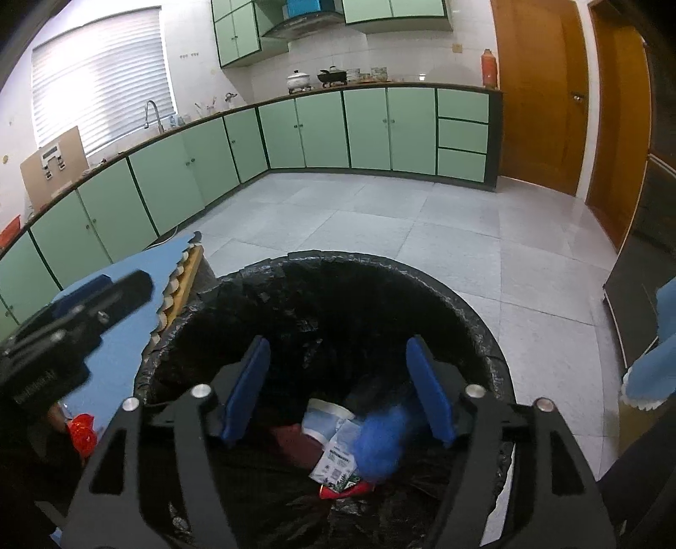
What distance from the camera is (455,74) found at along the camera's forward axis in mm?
1507

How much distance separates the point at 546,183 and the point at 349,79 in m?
1.941

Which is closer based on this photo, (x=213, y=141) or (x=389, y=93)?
(x=389, y=93)

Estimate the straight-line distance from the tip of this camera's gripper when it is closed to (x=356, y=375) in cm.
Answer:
24.1

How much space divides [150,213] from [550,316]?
93.70 inches

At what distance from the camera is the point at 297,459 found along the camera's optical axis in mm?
318

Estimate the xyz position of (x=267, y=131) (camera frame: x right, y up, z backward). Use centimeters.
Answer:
(-70.2, 140.3, -216.3)

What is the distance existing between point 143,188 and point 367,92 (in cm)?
176.0

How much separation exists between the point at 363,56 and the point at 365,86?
636mm

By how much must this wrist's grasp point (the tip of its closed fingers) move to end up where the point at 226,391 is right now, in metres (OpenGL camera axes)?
(-0.039, -0.002, 0.055)

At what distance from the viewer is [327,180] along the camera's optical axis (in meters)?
2.028

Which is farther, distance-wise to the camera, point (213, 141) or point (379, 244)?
point (213, 141)

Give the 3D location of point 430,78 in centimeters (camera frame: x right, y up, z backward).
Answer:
(77.7, 168.8, -163.3)

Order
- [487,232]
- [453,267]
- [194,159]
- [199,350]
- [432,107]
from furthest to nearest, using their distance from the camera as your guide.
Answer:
1. [194,159]
2. [432,107]
3. [487,232]
4. [453,267]
5. [199,350]

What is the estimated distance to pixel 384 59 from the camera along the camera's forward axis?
167.5cm

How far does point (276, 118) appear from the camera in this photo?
202.7 centimetres

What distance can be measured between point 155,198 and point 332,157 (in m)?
1.482

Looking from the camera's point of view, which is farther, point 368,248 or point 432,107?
point 432,107

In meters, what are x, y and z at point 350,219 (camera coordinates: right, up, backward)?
(0.065, 0.325, -1.462)

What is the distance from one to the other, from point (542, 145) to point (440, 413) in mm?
2506

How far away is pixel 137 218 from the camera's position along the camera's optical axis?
1.381 meters

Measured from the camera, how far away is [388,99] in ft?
5.014

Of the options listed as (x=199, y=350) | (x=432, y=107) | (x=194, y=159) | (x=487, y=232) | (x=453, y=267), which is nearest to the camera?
(x=199, y=350)

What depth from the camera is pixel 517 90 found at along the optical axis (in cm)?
130.8

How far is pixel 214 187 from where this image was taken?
6.308 ft

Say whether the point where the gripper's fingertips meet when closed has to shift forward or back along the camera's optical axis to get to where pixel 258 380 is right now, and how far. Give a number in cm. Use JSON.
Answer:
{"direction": "back", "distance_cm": 3.4}

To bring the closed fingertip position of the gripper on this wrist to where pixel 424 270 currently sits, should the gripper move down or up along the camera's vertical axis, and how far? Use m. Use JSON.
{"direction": "up", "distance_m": 0.061}
